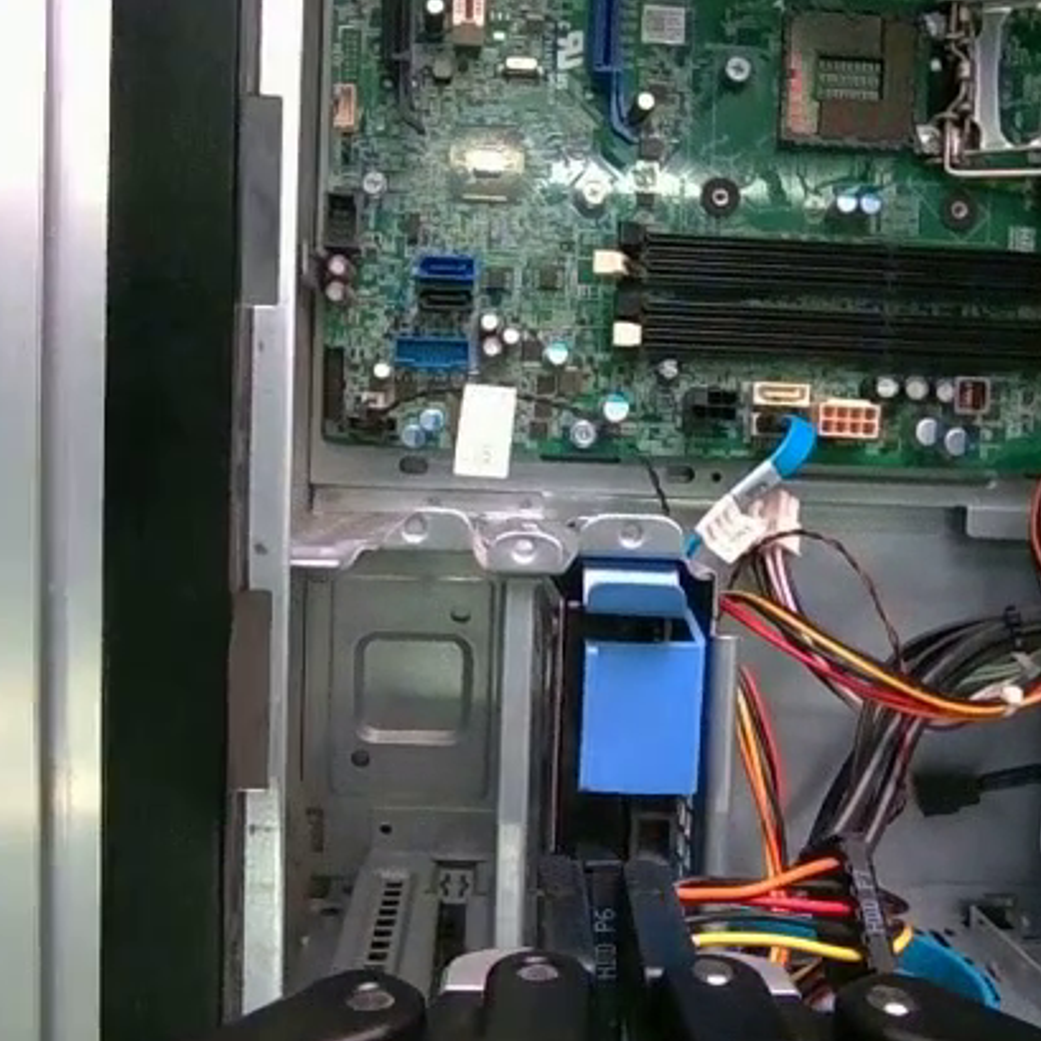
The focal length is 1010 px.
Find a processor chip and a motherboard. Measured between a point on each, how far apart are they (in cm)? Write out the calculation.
Processor chip: pixel (851, 64), depth ≈ 31.4 cm
Motherboard: pixel (642, 192), depth ≈ 31.4 cm
Gap in the image plane ≈ 7.7 cm
Depth gap = 31.4 - 31.4 = 0.0 cm
Distance = sqrt(gap in the image plane^2 + depth gap^2) = sqrt(7.7^2 + 0.0^2) = 7.7 cm
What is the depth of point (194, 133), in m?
0.152
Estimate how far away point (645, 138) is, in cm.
31.2
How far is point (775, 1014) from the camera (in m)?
0.101
